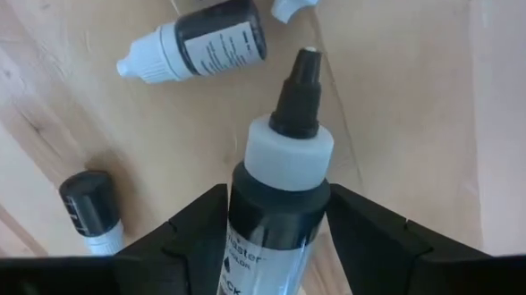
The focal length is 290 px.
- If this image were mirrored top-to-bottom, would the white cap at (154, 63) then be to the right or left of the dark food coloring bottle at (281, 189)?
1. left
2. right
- 1
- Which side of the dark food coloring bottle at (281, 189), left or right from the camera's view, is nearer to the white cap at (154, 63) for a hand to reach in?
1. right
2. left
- 2
